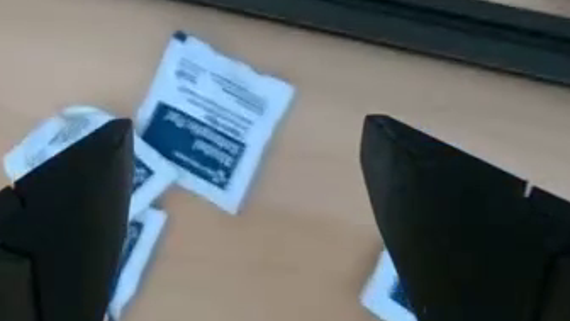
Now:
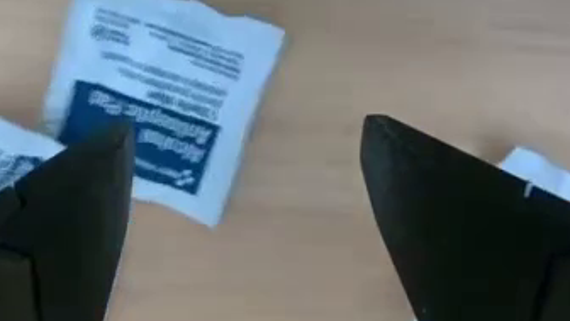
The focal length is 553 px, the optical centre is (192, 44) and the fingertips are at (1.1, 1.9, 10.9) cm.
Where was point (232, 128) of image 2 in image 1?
[254, 147]
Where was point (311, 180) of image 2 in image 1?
[305, 191]
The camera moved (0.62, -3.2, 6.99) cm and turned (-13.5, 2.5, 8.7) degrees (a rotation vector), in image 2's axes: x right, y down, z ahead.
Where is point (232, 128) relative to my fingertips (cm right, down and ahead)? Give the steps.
In image 1: (254, 147)
Lens distortion: small
With the camera's turn undone = (254, 147) rotated by (13.5, -2.5, -8.7) degrees = (234, 7)
Disparity in y = 7 - 128 = -121 px
Pixels from centre = 7 - 44 = -37 px
Depth = (focal length · move down - pixels from centre · move ahead) / disparity = (553 · (-3.2) - (-37) · 6.99) / (-121) = (-1769.6 - (-258.63)) / (-121) = -1510.97 / (-121) = 12.5 cm
Right of the camera = (x - centre x) · depth / focal length = (232 - 192) · 12.5 / 553 = 0.9 cm
Down from the camera = (y - centre y) · depth / focal length = (128 - 44) · 12.5 / 553 = 1.9 cm
Offset = (right, down, depth) - fingertips = (0.9, 1.9, 12.5) - (1.1, 1.9, 10.9) = (-0.2, 0.0, 1.6) cm
Would the fingertips close on that exact spot? maybe
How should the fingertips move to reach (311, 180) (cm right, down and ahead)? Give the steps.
In image 1: (305, 191)
Lens distortion: small
With the camera's turn undone = (305, 191) rotated by (13.5, -2.5, -8.7) degrees = (287, 41)
Disparity in y = 41 - 180 = -139 px
Pixels from centre = 41 - 44 = -3 px
Depth = (focal length · move down - pixels from centre · move ahead) / disparity = (553 · (-3.2) - (-3) · 6.99) / (-139) = (-1769.6 - (-20.97)) / (-139) = -1748.63 / (-139) = 12.6 cm
Right of the camera = (x - centre x) · depth / focal length = (311 - 192) · 12.6 / 553 = 2.7 cm
Down from the camera = (y - centre y) · depth / focal length = (180 - 44) · 12.6 / 553 = 3.1 cm
Offset = (right, down, depth) - fingertips = (2.7, 3.1, 12.6) - (1.1, 1.9, 10.9) = (1.6, 1.2, 1.7) cm
Would the fingertips close on that exact spot? maybe
